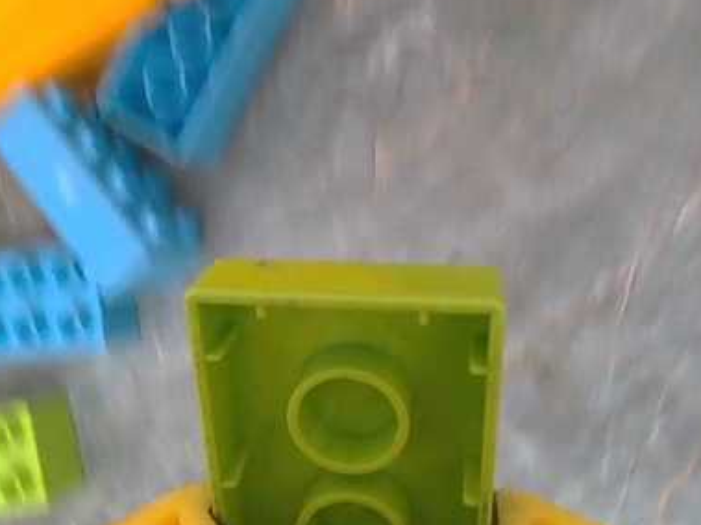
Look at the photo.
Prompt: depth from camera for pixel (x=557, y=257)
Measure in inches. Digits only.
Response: 7.8

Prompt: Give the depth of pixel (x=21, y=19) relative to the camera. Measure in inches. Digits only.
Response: 7.8

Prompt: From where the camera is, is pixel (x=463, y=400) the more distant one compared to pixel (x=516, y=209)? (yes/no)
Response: No

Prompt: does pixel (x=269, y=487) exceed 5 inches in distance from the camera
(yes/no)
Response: No

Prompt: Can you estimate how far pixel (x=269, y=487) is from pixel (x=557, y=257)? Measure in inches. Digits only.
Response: 5.2

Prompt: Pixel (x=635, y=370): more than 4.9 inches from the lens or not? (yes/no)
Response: Yes

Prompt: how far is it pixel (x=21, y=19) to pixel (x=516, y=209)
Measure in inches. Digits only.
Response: 5.7

